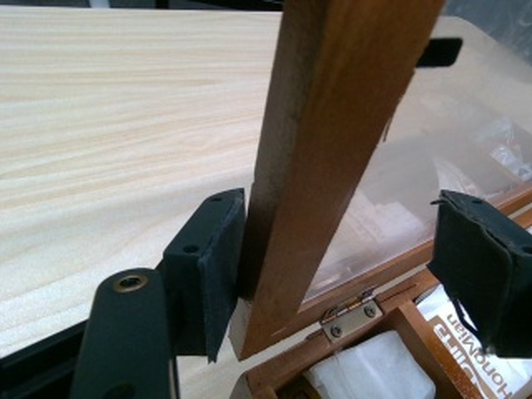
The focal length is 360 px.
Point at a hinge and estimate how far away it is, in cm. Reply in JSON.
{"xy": [358, 311], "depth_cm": 13.4}
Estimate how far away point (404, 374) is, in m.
0.129
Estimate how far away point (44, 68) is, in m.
0.241
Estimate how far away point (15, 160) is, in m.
0.191
